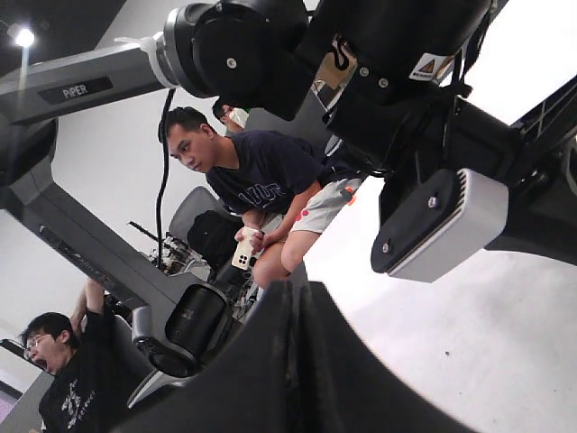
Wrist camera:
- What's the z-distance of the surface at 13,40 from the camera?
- Its depth is about 348.4 centimeters.
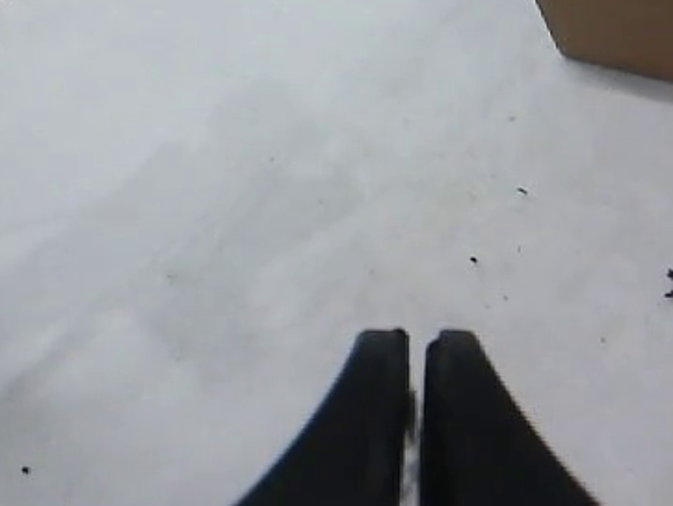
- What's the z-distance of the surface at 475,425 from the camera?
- Its depth is about 9.3 centimeters.
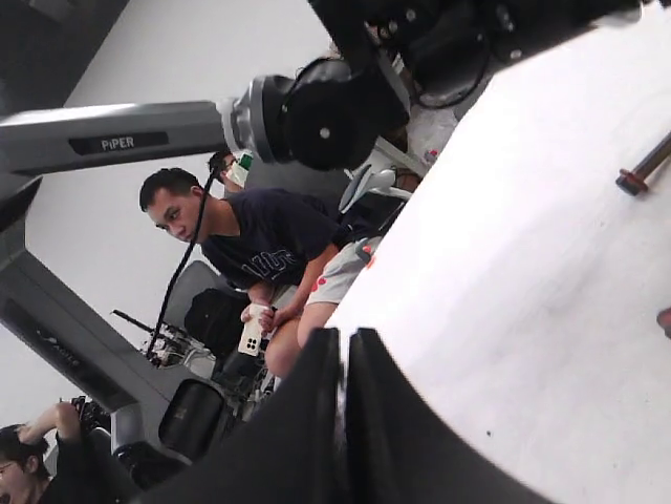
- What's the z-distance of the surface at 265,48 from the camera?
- Its depth is about 350.3 centimeters.
